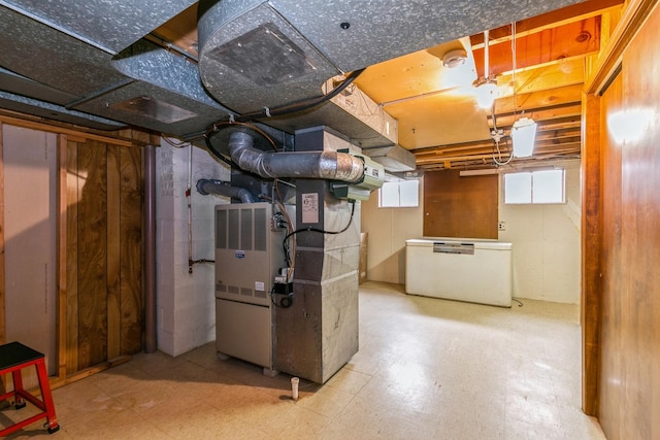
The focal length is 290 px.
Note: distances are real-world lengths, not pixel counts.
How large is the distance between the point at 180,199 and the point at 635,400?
3.36m

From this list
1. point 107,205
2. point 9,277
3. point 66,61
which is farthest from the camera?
point 107,205

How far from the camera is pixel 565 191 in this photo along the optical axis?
14.8 ft

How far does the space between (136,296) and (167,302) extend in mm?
314

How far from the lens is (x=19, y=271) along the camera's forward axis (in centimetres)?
217

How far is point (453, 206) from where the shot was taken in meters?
5.22

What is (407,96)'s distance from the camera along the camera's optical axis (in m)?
2.22

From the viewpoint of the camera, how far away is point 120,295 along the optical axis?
2.71 metres

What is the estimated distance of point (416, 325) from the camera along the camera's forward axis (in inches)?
141

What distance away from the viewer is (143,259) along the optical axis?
2852 millimetres

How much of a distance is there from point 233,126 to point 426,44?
4.95 ft

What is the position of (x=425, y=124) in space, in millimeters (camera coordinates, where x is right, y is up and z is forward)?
(950, 955, 2863)

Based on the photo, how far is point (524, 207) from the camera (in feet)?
15.6

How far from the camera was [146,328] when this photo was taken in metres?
2.83

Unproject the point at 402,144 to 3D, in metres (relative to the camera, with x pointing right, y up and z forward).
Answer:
(0.92, 0.95, 3.64)

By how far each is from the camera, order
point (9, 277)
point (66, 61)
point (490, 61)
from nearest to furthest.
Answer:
point (66, 61) < point (490, 61) < point (9, 277)

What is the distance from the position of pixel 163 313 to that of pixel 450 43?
3.23 m

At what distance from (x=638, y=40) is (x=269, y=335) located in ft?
9.18

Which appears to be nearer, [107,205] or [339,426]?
[339,426]

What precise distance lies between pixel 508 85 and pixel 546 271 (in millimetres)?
3759

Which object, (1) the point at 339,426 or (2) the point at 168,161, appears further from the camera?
(2) the point at 168,161

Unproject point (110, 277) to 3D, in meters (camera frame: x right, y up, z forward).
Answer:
(-2.02, -0.53, 2.65)

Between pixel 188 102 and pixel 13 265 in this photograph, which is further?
pixel 13 265
